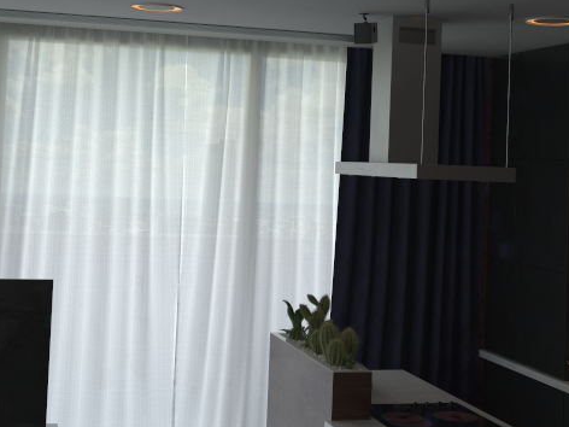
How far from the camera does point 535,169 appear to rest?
602 cm

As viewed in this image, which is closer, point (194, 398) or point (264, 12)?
point (264, 12)

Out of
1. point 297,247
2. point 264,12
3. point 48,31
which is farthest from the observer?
point 297,247

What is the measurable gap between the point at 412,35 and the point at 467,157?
5.13ft

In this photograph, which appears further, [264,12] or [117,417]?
[117,417]

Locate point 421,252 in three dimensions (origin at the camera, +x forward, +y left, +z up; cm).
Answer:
(651, -83, -23)

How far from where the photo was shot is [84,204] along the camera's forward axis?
237 inches

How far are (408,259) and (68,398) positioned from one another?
2.14 metres

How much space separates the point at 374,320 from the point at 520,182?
1.20m

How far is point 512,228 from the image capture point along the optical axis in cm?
627

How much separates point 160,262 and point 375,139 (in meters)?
1.68

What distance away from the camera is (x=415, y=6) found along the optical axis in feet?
15.2

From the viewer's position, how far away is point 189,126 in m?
6.17

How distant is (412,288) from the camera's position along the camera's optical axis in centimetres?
657

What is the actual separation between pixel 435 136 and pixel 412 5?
691 millimetres

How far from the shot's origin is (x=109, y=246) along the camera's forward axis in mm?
6061

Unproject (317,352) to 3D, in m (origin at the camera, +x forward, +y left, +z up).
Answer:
(5.03, -0.15, -0.64)

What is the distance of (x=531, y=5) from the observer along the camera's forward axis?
4475mm

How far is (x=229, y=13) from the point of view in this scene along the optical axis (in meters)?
5.09

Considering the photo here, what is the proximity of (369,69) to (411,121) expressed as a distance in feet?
4.98

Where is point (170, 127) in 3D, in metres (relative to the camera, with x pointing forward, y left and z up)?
(6.14, 0.66, 0.50)

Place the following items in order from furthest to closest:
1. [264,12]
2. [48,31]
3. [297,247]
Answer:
[297,247]
[48,31]
[264,12]
